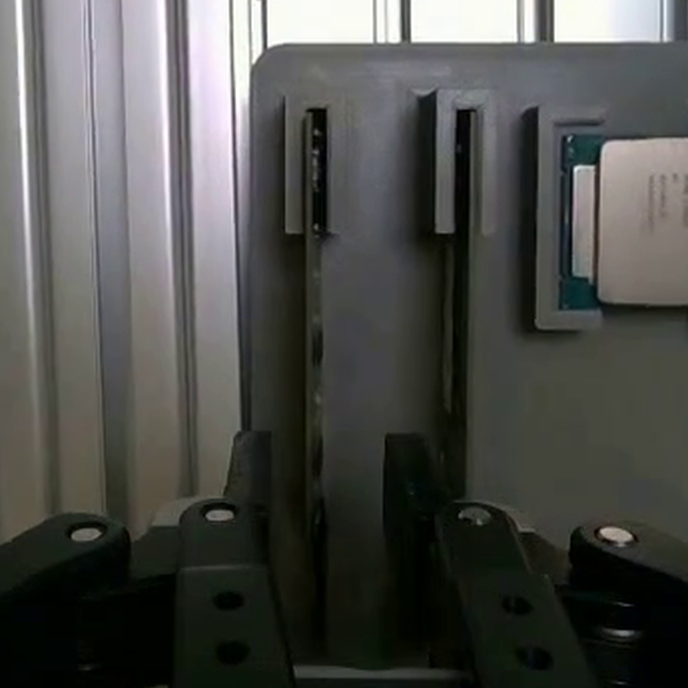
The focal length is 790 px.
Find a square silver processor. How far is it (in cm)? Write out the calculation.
Pixel: (673, 192)
Endpoints: (671, 138), (671, 306)
Span in pixels = 306 − 138 = 168 px
Physical span ≈ 4.2 cm
Depth = focal length × physical span ÷ span in pixels = 790 × 4.2 ÷ 168 = 19.8 cm
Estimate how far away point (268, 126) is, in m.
0.21
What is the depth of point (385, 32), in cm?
21.7
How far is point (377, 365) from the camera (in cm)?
21.3
